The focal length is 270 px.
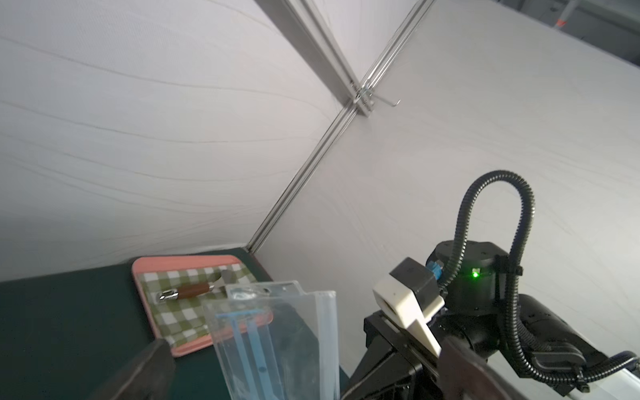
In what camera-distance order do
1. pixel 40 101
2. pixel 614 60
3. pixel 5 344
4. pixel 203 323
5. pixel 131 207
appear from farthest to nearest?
pixel 614 60
pixel 203 323
pixel 131 207
pixel 5 344
pixel 40 101

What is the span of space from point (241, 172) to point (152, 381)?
60.3cm

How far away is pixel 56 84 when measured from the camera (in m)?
0.293

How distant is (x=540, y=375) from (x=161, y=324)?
54.3cm

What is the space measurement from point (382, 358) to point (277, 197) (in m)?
0.672

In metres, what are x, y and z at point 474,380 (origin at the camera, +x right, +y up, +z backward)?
(0.044, -0.048, -0.079)

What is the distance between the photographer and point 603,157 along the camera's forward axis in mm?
615

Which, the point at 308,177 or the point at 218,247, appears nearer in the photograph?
the point at 218,247

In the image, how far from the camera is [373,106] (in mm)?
822

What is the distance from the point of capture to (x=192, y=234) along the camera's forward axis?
26.15 inches

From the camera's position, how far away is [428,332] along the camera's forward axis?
229 mm

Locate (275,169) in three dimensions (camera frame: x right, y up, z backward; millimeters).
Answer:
(-128, 81, -759)

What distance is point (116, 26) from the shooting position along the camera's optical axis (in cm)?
30.2

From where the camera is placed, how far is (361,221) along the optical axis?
0.813 metres

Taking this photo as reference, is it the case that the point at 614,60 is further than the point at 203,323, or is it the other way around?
the point at 614,60

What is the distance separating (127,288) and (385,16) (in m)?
0.807

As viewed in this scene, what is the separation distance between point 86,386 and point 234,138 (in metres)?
0.442

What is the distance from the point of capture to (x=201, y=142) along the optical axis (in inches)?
19.74

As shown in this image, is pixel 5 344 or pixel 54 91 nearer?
pixel 54 91

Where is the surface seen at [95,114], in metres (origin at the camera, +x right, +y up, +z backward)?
(-0.300, 0.107, -0.343)

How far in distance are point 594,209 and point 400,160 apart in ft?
1.364

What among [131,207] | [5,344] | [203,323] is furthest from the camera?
[203,323]

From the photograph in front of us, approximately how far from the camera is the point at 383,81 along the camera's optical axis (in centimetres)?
81.7
